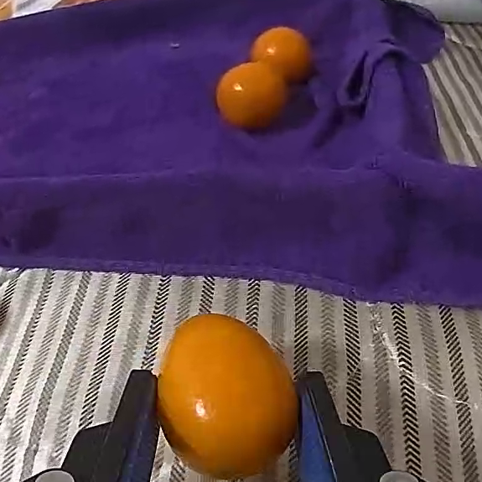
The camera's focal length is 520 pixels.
Operator: What's the orange fruit seen at (227, 408)'s width (inches)?
Robot: Probably around 1.2 inches.
Operator: Between the orange fruit seen at (227, 408) and the purple towel seen at (88, 151), what's closest to the camera?
Robot: The orange fruit is closer to the camera.
Operator: Length of the straight line joining the purple towel seen at (88, 151) and the orange fruit seen at (227, 408) (inches)?
Robot: 6.8 inches or so.
